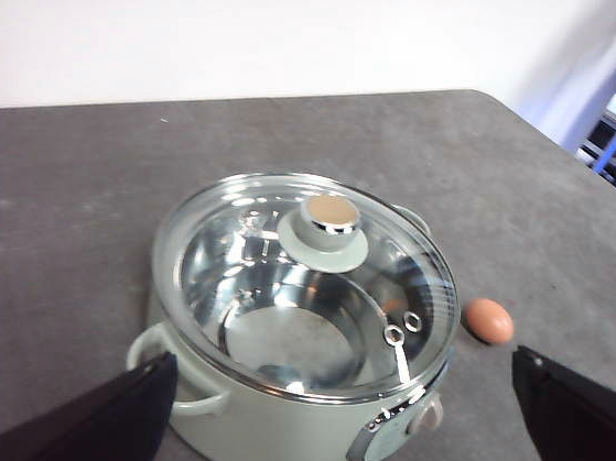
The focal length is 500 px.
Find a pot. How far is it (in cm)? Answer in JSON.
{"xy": [283, 441], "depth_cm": 33.8}
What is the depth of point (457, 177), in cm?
85.6
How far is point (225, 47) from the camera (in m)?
0.784
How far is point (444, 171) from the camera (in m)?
0.861
